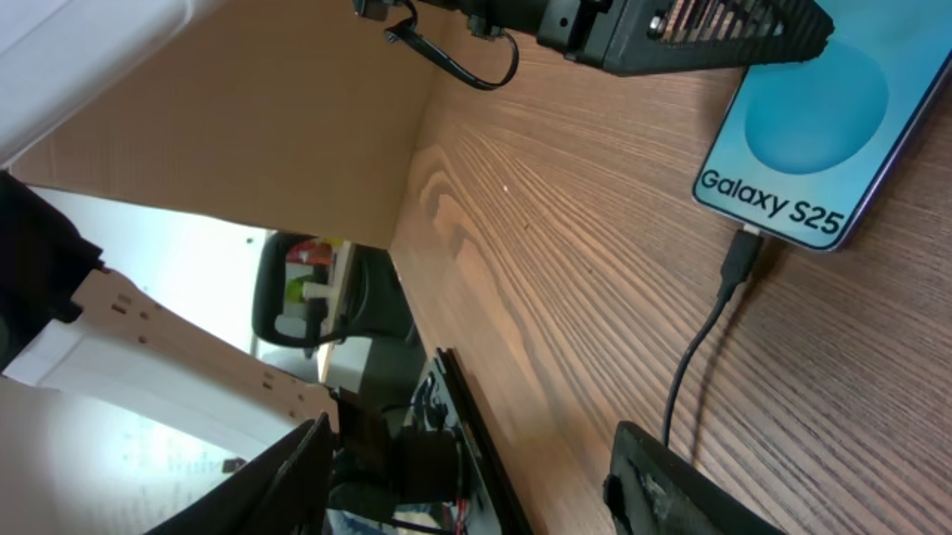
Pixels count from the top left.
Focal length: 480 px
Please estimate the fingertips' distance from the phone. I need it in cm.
Close to 20.0 centimeters.
